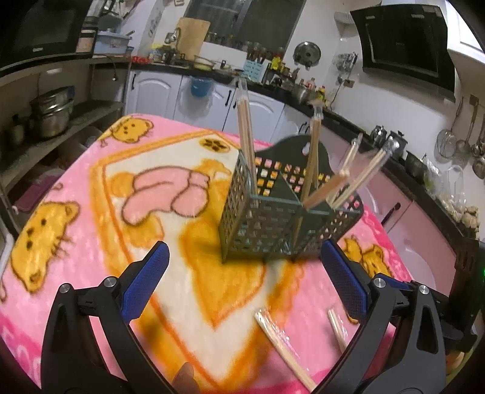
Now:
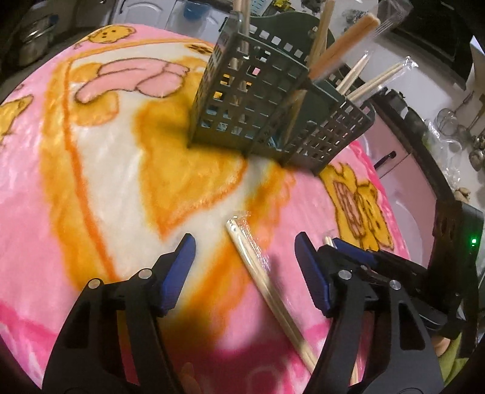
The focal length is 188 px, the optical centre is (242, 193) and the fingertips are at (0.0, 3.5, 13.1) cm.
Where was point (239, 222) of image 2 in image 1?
[263, 313]
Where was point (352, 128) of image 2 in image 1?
[345, 223]
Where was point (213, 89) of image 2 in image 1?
[237, 230]
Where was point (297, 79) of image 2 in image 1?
[295, 212]
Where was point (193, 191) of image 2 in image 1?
[231, 296]
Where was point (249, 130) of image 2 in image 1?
[265, 247]
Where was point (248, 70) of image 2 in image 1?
[259, 214]
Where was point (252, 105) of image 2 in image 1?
[265, 233]
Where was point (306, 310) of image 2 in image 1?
[313, 363]
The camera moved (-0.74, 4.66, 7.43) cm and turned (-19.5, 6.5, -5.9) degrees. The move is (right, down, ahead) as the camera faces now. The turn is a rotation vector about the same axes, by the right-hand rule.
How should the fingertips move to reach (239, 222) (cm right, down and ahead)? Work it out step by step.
Same point in image 1: (263, 313)
Lens distortion: too large to triangulate
Depth ≈ 14.1 cm
Right of the camera = (x - centre x) × depth / focal length = (239 - 242) × 14.1 / 188 = -0.2 cm
Down from the camera = (y - centre y) × depth / focal length = (222 - 193) × 14.1 / 188 = 2.2 cm
From the fingertips = (right, down, depth) - fingertips = (-0.2, 2.2, 14.1) - (0.0, 3.5, 13.1) = (-0.2, -1.3, 1.0) cm
Between the fingers? maybe
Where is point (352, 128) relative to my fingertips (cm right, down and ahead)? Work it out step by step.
Same point in image 1: (345, 223)
Lens distortion: too large to triangulate
Depth ≈ 17.2 cm
Right of the camera ≈ 12.2 cm
Down from the camera ≈ -7.2 cm
From the fingertips = (right, down, depth) - fingertips = (12.2, -7.2, 17.2) - (0.0, 3.5, 13.1) = (12.2, -10.7, 4.1) cm
Between the fingers? no
